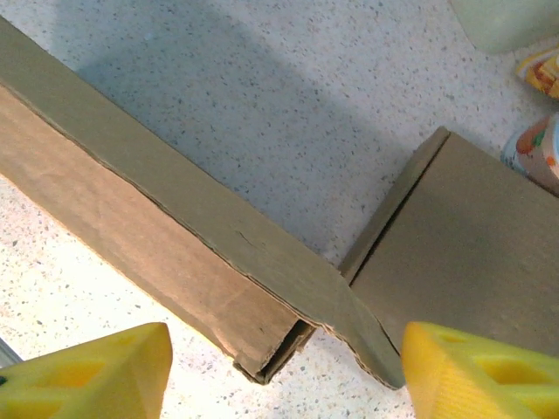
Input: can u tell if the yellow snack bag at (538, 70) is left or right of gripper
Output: Right.
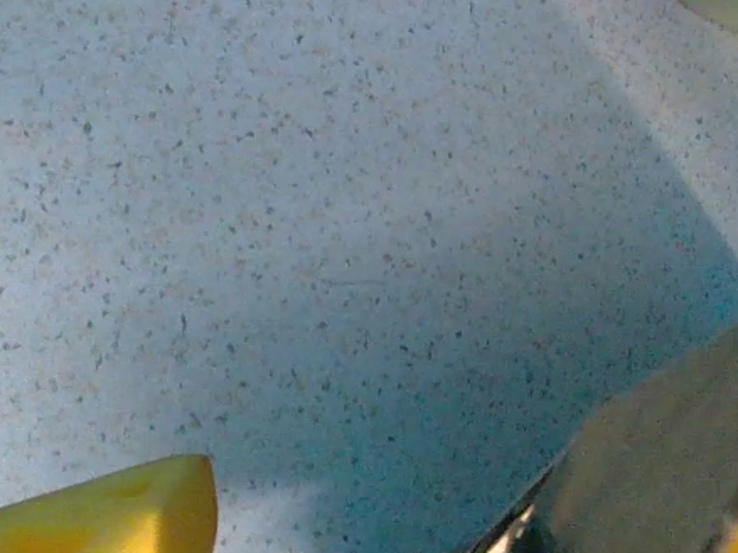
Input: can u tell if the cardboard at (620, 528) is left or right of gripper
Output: Right.
